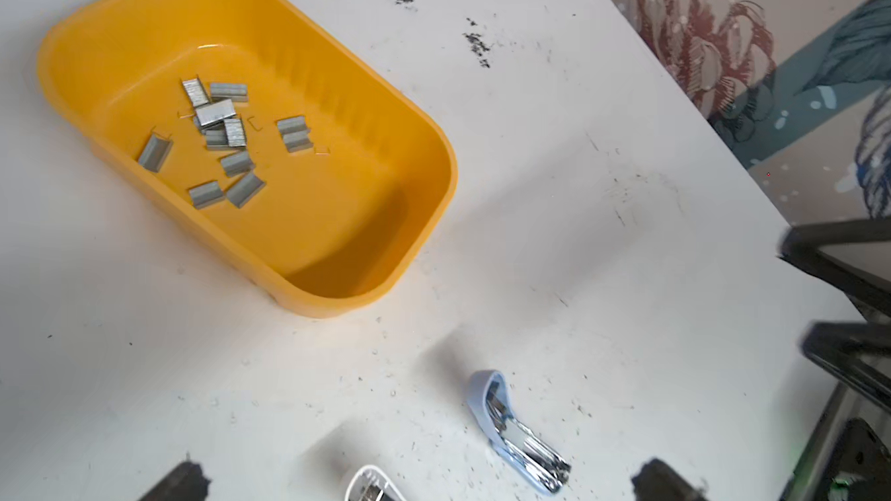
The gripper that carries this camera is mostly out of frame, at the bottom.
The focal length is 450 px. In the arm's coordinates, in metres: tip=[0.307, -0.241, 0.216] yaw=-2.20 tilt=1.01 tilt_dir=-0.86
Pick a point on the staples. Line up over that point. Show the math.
Staples: pixel (220, 141)
Where the gripper would land: (293, 489)
Gap right in the picture ≈ -0.080 m
Gap up in the picture ≈ 0.212 m
Picture right, in the arm's axes = (cos(yaw), sin(yaw)) = (cos(-2.20), sin(-2.20)) = (-0.589, -0.808)
Picture up, in the arm's axes = (-sin(yaw), cos(yaw)) = (0.808, -0.589)
Move = gap right × picture right + gap up × picture up = -0.080 × (-0.589, -0.808) + 0.212 × (0.808, -0.589) = (0.218, -0.060) m
New position = tip + move = (0.307, -0.241) + (0.218, -0.060) = (0.525, -0.301) m
Length of the move = √(0.218² + (-0.060)²) = 0.226 m
Lined up before the move (within 0.02 m)? 0.226 ≥ 0.02, so no
